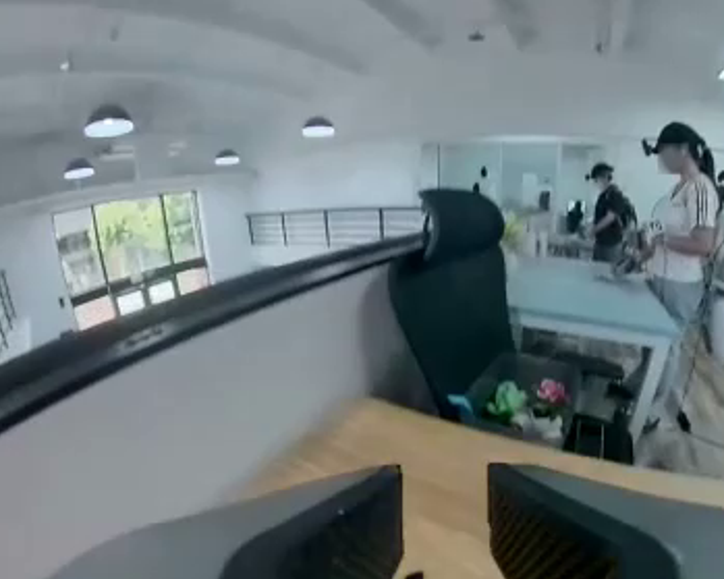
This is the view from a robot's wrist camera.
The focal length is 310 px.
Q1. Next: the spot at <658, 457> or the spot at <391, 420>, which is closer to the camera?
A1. spot at <391, 420>

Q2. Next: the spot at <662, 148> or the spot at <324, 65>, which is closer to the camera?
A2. spot at <662, 148>

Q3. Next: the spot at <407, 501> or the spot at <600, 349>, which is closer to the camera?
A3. spot at <407, 501>

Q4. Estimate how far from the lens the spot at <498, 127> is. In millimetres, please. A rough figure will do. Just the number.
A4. 4623

